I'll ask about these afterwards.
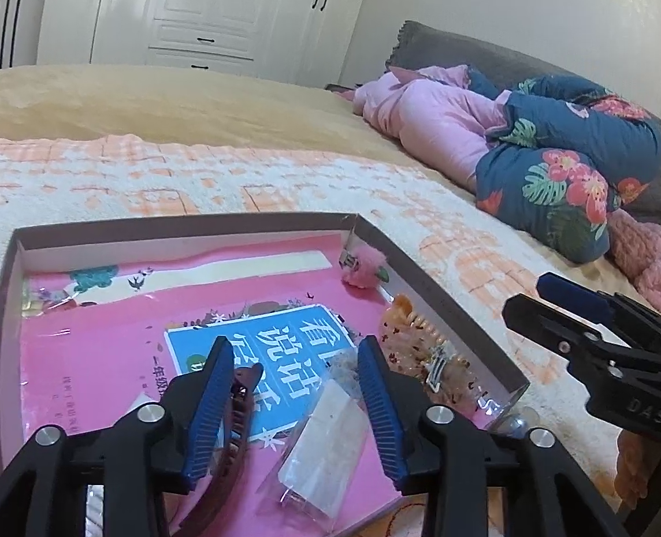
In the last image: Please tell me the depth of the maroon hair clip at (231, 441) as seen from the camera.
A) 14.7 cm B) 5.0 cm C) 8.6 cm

A

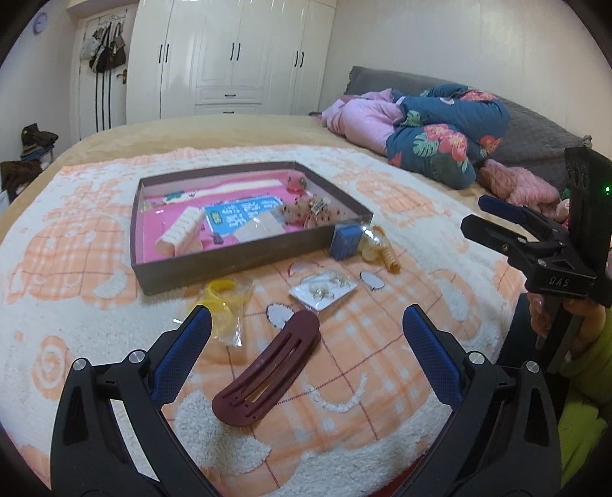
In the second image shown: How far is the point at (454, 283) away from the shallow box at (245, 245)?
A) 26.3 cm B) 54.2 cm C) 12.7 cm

A

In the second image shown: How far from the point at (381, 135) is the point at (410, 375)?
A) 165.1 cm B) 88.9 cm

B

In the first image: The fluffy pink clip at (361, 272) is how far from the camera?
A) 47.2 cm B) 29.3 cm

B

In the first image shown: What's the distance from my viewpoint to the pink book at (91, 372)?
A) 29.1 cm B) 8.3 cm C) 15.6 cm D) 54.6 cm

C

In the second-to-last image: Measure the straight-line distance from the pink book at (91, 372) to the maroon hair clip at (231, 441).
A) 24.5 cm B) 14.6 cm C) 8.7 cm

C

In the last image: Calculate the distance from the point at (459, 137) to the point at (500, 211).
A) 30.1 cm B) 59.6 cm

B

